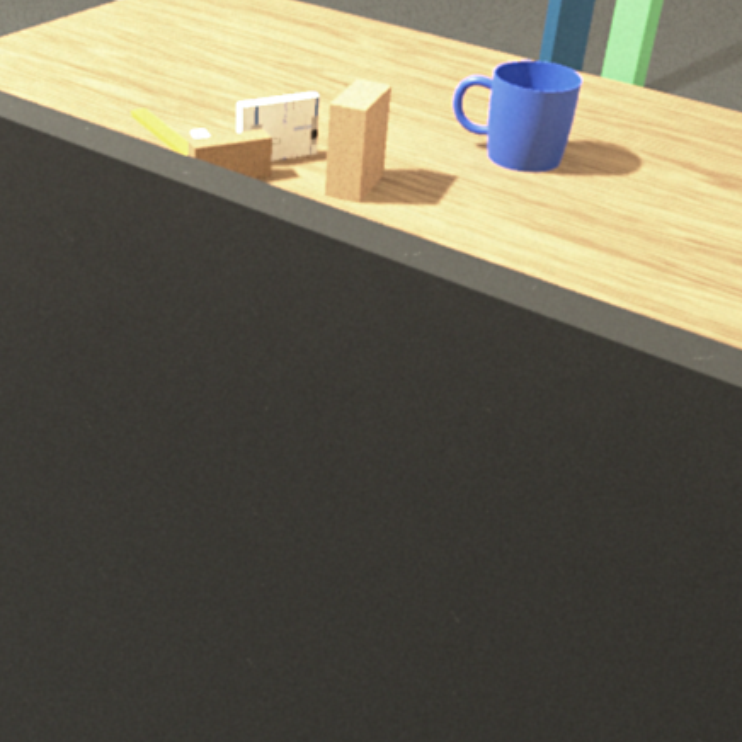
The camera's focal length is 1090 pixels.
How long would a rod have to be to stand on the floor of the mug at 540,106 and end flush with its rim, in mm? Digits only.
84
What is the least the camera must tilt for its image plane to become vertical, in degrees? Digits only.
34
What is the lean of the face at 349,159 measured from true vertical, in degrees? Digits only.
0
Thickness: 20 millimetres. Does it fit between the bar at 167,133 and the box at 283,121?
Yes
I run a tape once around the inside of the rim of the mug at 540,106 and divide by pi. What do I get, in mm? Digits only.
83
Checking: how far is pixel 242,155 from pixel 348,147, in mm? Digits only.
107
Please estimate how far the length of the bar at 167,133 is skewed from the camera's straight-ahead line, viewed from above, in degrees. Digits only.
38
